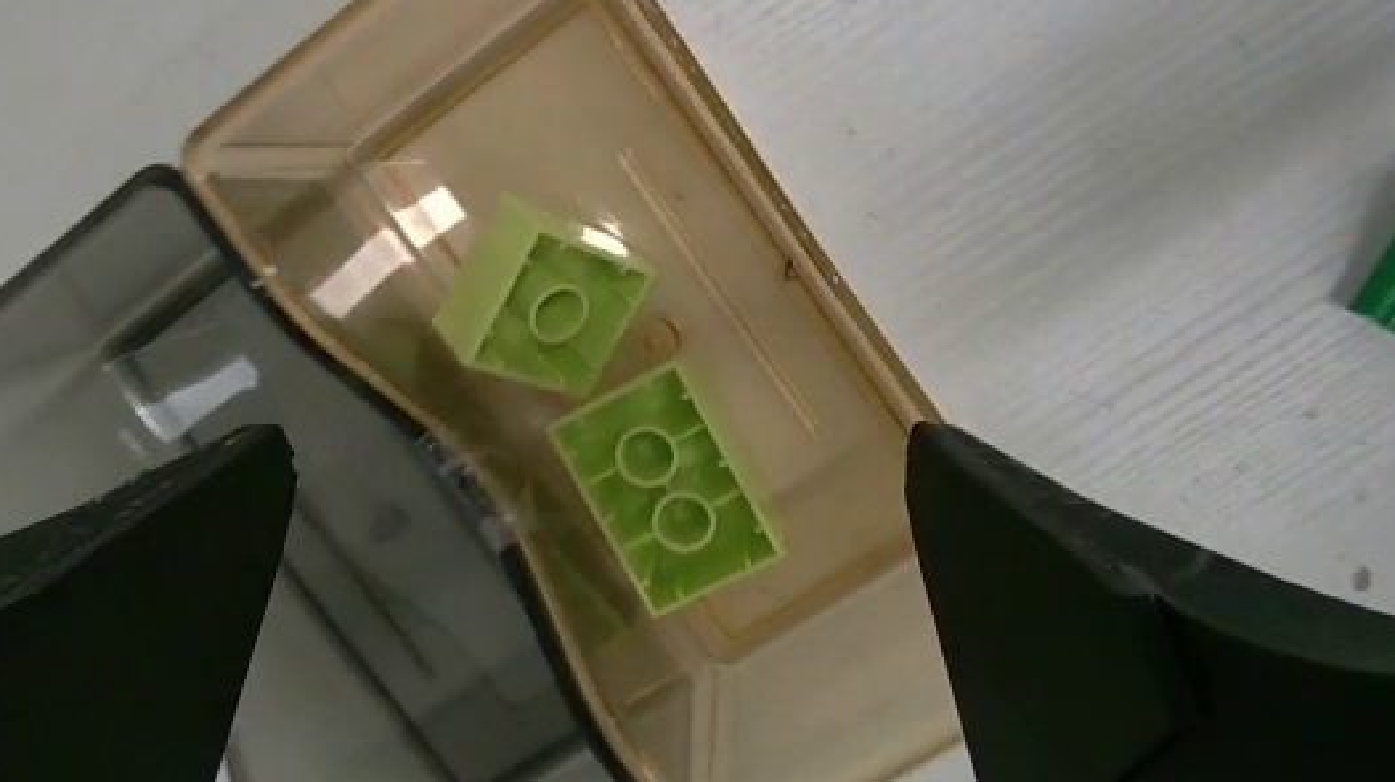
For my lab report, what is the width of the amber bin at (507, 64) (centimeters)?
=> 8.7 centimeters.
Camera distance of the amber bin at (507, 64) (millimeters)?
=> 226 millimeters.
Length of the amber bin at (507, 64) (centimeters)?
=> 15.7 centimeters.
